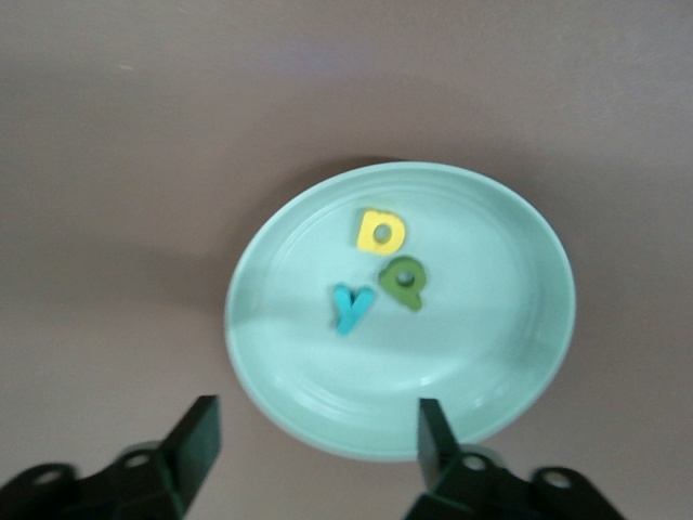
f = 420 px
Does the spot at pixel (483, 427) appear deeper in the image than the spot at pixel (574, 496)?
Answer:
yes
Could you estimate how far the spot at pixel (458, 220) is from the camera?
Answer:
About 9.2 in.
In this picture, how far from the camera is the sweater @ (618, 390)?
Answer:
I don't see any sweater in this image.
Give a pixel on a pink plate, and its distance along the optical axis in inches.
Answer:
I can't answer that: there isn't a pink plate in the photo.
